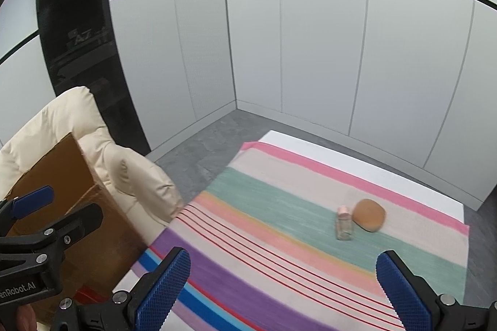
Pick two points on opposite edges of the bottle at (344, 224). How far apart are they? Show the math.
Real size ≈ 6.1 cm
Edges: (344, 205), (344, 240)
Apparent size = 240 − 205 = 35 px
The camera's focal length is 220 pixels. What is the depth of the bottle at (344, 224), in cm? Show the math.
Depth = focal length × real size ÷ apparent size = 220 × 6.1 ÷ 35 = 38.3 cm
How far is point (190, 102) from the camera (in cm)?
127.1
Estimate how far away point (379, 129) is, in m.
1.079
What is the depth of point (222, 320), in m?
0.273
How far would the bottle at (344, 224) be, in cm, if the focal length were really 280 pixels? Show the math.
Depth = focal length × real size ÷ apparent size = 280 × 6.1 ÷ 35 = 48.8 cm
